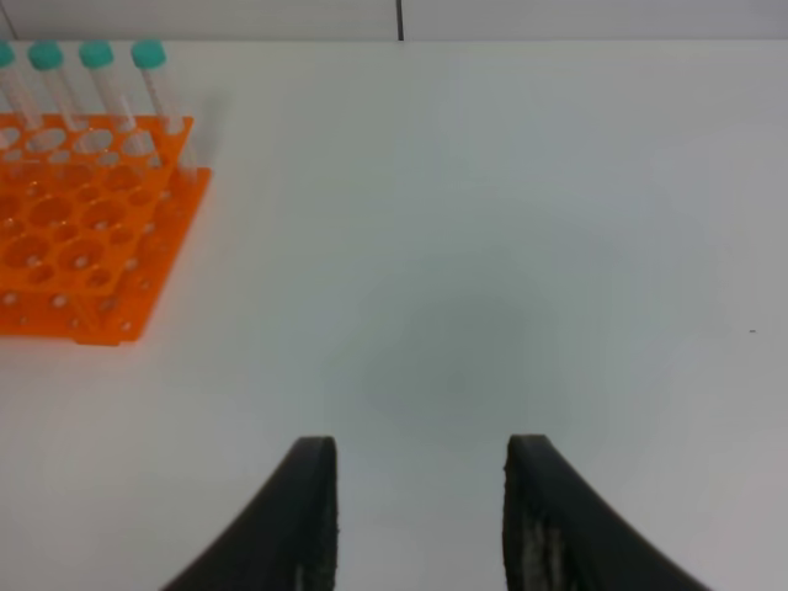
(1) How far away along the pointing direction is the rack seen at x=74, y=222 from the gripper fingertips? [inches]
Solution: 13.4
(2) State the lateral offset of the rack seen at x=74, y=222 with respect to the gripper tips. [inches]
Solution: left by 7.7
